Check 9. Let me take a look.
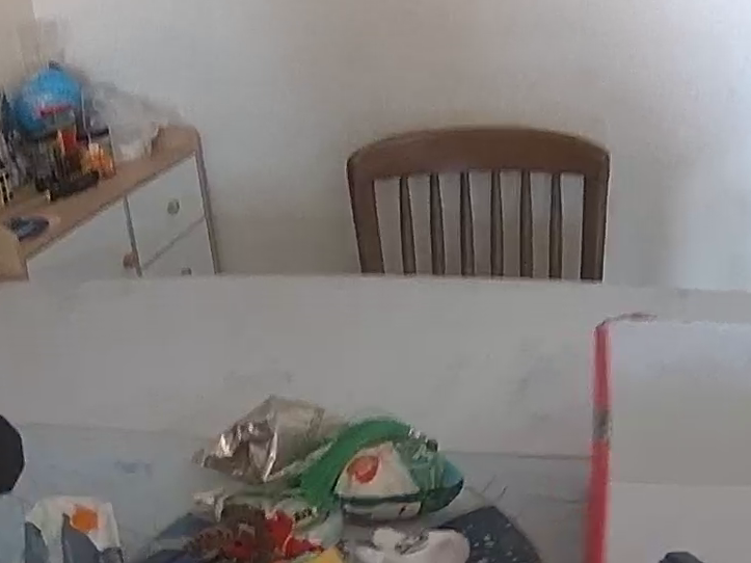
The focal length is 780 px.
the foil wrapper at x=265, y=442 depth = 47.6 centimeters
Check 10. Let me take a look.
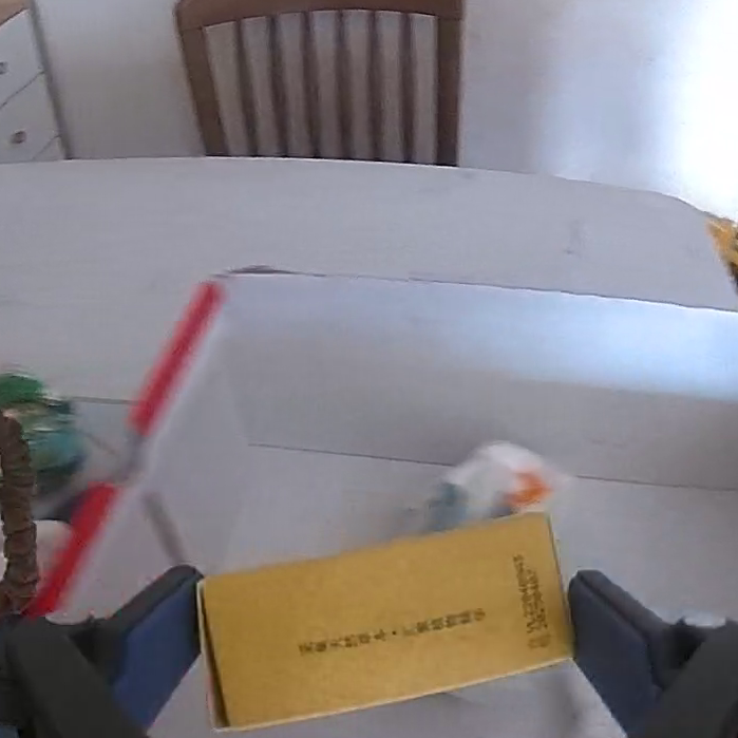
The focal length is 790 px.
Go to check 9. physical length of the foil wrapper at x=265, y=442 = 7.5 centimeters
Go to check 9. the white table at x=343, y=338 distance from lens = 68.1 centimeters
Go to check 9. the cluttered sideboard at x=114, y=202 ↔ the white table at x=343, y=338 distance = 66.9 centimeters
